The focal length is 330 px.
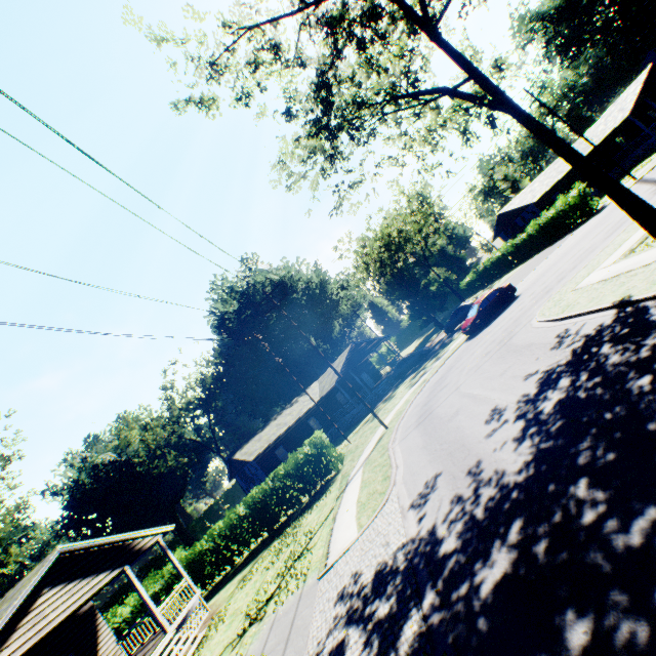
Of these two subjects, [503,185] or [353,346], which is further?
[503,185]

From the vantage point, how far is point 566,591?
423 centimetres

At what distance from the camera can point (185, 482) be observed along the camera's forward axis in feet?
203

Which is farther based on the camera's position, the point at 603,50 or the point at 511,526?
the point at 603,50

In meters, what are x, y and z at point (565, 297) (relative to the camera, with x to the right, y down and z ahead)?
(10.51, -1.34, 14.52)

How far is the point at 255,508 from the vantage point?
815 inches

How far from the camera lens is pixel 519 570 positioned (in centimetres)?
502

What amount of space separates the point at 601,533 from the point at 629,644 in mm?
1435

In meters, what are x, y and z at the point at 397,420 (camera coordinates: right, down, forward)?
(4.18, 5.60, 19.80)

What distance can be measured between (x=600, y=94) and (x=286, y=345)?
89.1 metres

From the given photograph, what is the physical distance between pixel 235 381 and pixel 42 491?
34.3 meters

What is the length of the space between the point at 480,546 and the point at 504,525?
60 centimetres

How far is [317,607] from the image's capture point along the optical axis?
8.78 meters

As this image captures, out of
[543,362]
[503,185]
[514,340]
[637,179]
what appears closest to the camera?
[543,362]

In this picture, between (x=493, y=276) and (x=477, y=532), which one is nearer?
(x=477, y=532)

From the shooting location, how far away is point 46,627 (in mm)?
11367

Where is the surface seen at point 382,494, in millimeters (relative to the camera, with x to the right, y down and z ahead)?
(1945, 5907, 11633)

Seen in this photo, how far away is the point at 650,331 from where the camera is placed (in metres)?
7.66

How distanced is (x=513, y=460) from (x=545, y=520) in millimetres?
2176

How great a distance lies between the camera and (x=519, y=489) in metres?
6.54

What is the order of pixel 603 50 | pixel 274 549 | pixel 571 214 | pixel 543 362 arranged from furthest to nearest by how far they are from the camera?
pixel 603 50
pixel 571 214
pixel 274 549
pixel 543 362

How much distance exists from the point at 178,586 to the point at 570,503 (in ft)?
61.8

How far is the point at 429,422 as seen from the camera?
14.8 m
